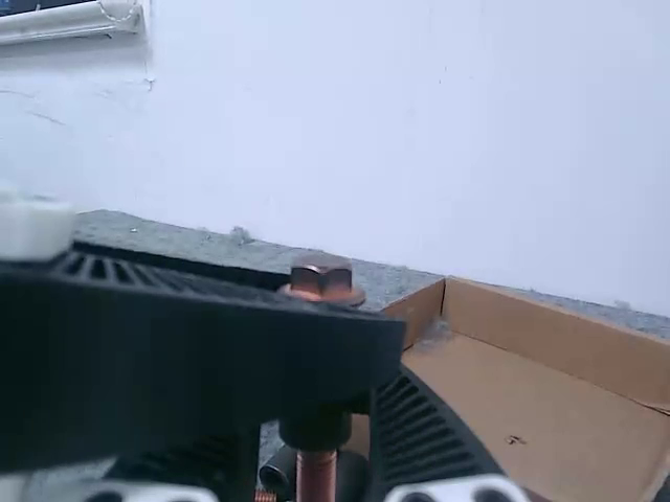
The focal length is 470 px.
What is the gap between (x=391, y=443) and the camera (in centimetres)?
8.9

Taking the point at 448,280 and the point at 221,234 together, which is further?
the point at 221,234

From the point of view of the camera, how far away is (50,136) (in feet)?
2.40

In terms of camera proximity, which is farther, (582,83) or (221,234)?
(221,234)

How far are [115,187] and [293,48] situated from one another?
36.5 cm

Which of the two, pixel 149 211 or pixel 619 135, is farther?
pixel 149 211

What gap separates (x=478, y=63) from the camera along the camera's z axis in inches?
16.47

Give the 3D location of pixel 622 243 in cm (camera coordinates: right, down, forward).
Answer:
(23.8, -0.7, 40.7)

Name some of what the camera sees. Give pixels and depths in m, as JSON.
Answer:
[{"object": "copper shaft", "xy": [315, 476], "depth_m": 0.122}]

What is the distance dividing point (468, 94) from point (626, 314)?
239 mm

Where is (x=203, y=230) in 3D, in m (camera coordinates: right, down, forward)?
(-0.191, -0.028, 0.637)

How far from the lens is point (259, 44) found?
0.52m

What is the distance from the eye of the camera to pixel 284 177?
1.820ft

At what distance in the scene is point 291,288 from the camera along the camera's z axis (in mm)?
112

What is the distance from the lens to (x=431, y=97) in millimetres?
447

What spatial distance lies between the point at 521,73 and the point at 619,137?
95mm

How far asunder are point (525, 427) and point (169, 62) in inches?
21.97

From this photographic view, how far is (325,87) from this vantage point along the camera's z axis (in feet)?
1.63
